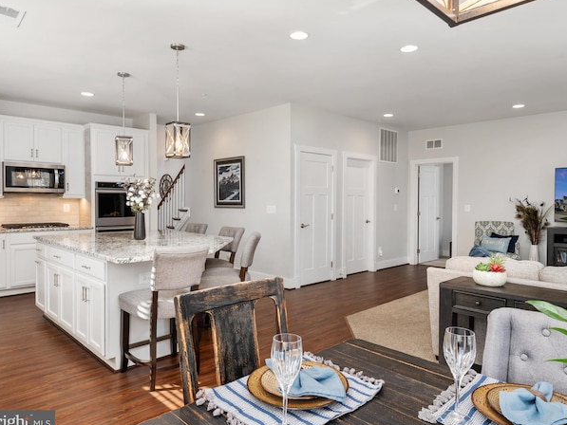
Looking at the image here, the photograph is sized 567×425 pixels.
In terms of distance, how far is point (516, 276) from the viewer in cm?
306

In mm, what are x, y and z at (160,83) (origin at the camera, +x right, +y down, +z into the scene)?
(-1517, -1582, 4819)

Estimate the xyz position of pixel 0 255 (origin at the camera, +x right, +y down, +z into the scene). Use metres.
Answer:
(-3.82, 0.58, 5.33)

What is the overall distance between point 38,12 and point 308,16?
2082mm

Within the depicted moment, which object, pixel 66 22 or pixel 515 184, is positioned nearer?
pixel 66 22

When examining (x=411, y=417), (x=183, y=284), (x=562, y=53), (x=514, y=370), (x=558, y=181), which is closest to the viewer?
(x=411, y=417)

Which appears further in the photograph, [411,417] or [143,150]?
[143,150]

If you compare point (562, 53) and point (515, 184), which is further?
point (515, 184)

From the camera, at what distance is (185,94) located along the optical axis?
5310 millimetres

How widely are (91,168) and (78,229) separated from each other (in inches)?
37.9

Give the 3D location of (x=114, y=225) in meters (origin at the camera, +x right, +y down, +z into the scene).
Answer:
(-2.72, 0.21, 6.35)

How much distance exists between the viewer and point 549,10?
2928 mm

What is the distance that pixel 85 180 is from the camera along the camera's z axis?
247 inches

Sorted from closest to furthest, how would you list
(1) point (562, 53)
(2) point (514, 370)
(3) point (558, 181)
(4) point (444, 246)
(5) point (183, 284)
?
(2) point (514, 370) < (5) point (183, 284) < (1) point (562, 53) < (3) point (558, 181) < (4) point (444, 246)

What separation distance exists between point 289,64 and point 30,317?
4000 mm

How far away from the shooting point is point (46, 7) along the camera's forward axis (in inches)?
116

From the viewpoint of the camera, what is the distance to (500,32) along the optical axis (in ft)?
10.9

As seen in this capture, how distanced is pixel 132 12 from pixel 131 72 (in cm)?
150

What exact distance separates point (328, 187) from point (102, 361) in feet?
13.8

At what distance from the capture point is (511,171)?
22.2 feet

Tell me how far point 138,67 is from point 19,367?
3.04 metres

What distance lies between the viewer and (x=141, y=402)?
2.58 metres

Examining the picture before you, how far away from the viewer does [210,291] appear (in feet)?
4.50
